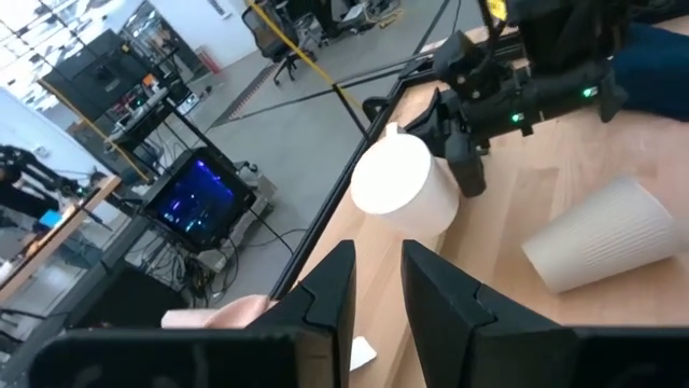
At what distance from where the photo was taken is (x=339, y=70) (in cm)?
390.4

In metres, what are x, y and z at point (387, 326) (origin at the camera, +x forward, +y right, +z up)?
(0.374, 0.043, -0.138)

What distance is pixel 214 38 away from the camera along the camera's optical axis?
17.025 ft

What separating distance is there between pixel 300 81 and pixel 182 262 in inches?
112.27

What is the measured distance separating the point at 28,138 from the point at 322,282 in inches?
204.51

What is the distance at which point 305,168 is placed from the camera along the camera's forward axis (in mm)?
2745

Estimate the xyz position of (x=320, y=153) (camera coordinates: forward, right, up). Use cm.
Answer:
(278.9, -21.4, 34.9)

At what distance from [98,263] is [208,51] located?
13.477 ft

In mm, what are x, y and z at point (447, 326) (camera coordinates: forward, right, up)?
(69, 20, -26)

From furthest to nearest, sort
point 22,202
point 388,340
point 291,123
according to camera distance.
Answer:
point 291,123
point 22,202
point 388,340

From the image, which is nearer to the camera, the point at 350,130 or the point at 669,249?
the point at 669,249

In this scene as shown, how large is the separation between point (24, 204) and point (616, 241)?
2849mm

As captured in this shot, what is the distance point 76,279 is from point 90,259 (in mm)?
184

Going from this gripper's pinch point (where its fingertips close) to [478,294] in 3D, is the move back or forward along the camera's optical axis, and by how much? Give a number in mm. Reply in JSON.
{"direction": "back", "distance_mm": 40}

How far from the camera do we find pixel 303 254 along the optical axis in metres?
0.573

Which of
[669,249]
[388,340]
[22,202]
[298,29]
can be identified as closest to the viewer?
[669,249]

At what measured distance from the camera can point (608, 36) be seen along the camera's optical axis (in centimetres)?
30.4

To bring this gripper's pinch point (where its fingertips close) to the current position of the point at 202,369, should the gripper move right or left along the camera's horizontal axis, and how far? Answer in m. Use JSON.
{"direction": "left", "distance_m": 0.025}

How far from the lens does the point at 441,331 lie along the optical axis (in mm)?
72

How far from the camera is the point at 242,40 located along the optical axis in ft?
17.266

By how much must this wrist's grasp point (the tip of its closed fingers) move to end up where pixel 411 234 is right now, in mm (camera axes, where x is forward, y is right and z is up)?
(259, 58, -20)

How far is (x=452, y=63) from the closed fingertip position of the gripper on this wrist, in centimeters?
25.1

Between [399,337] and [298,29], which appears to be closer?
[399,337]

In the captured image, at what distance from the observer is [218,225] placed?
90.54 inches

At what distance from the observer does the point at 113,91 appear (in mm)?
2369

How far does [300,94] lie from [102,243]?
2535mm

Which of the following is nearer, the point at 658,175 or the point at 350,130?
the point at 658,175
